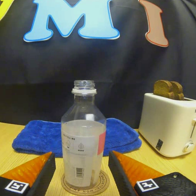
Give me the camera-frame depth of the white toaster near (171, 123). 247 millimetres
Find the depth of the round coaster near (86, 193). 146 millimetres
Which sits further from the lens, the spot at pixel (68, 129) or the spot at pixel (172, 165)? the spot at pixel (172, 165)
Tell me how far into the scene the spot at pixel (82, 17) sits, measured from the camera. 378 millimetres
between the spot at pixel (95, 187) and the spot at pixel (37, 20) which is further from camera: the spot at pixel (37, 20)
